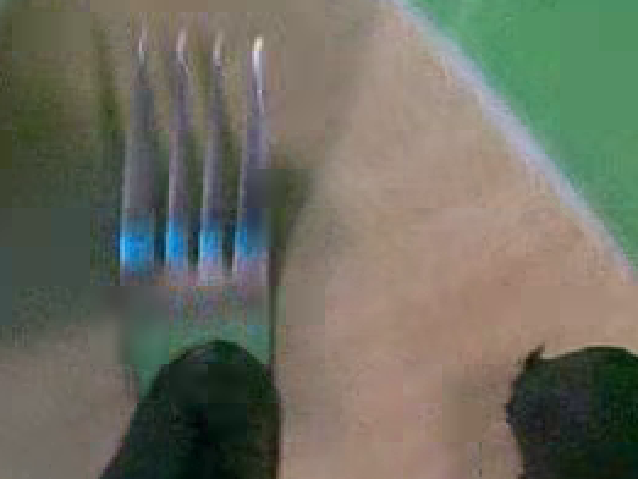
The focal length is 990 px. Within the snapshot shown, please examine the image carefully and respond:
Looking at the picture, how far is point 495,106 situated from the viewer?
0.18m

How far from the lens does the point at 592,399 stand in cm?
8.6

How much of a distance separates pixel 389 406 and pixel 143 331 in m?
0.04

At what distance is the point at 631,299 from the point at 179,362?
0.10 m

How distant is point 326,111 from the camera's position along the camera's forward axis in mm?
174

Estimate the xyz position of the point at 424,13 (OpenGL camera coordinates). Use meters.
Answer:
(0.019, 0.041, -0.185)

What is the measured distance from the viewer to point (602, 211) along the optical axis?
0.18 meters

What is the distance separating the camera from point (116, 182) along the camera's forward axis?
164 millimetres

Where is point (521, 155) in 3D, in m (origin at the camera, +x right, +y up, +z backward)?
(0.036, 0.015, -0.178)

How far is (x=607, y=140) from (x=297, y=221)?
0.05m

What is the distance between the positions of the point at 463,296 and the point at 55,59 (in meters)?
0.08

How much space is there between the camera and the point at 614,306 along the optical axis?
0.17 meters

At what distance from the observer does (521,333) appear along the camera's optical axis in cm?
16.5

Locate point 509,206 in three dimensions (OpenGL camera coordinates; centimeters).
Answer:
(3.3, 0.6, -17.3)

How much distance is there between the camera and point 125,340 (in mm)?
153

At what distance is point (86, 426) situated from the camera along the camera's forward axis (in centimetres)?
14.6

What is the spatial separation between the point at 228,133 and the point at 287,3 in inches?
1.14

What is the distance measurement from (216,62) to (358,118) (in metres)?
0.03
